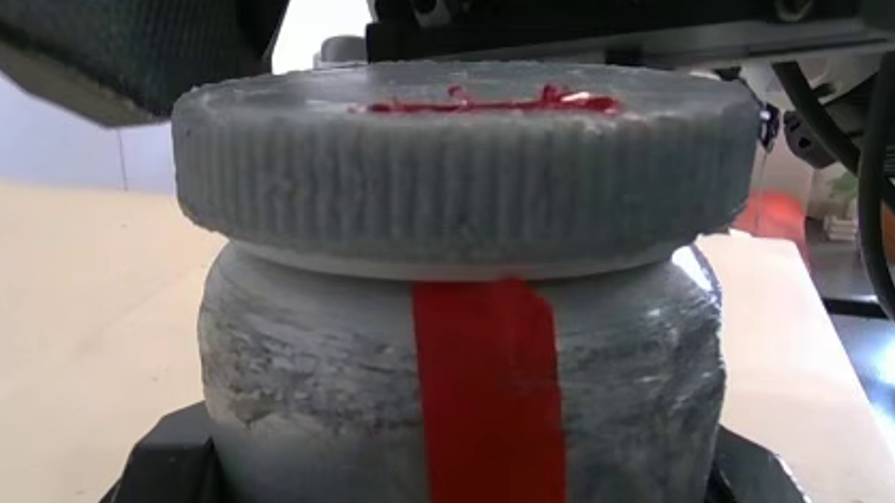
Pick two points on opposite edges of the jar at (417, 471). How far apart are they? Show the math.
Real size ≈ 4.1 cm
Edge pixels: (223, 471), (707, 471)
Apparent size = 707 − 223 = 484 px
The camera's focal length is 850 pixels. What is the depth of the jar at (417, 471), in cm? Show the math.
Distance from the camera = focal length × real size / apparent size = 850 × 4.1 / 484 = 7.2 cm
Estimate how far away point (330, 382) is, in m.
0.062
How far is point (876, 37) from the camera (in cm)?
10.1
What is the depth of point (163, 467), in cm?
7.6
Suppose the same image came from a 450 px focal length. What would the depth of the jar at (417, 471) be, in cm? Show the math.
Distance from the camera = focal length × real size / apparent size = 450 × 4.1 / 484 = 3.8 cm
